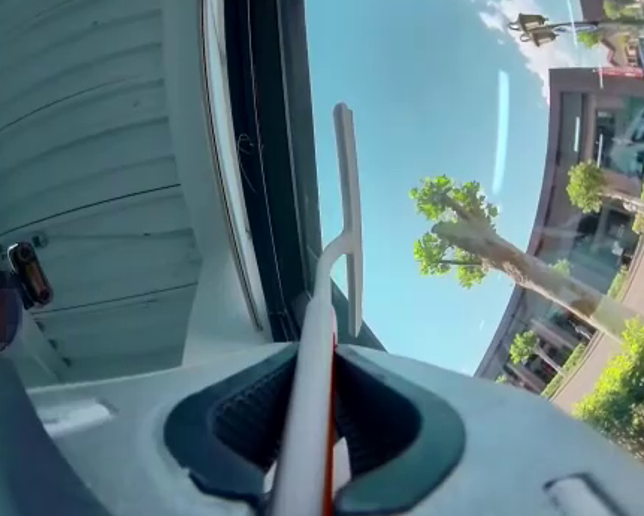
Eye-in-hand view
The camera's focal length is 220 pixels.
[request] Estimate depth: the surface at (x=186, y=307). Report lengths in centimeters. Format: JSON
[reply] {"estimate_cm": 155.1}
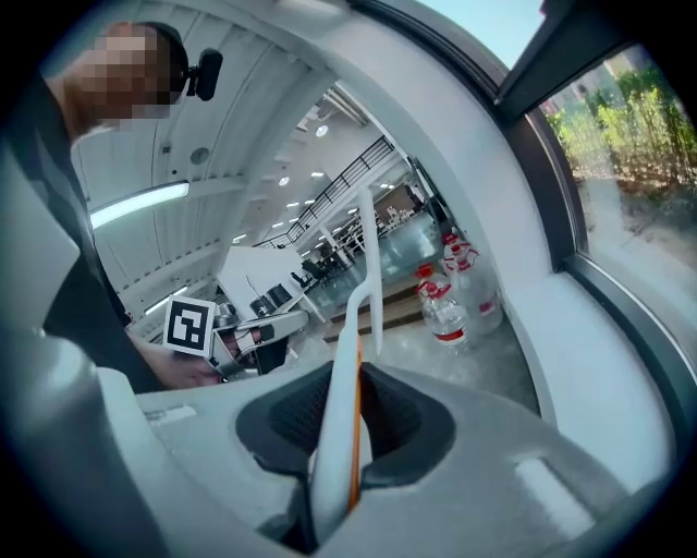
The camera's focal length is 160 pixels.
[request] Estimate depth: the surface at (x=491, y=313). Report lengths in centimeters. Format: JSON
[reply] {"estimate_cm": 79.4}
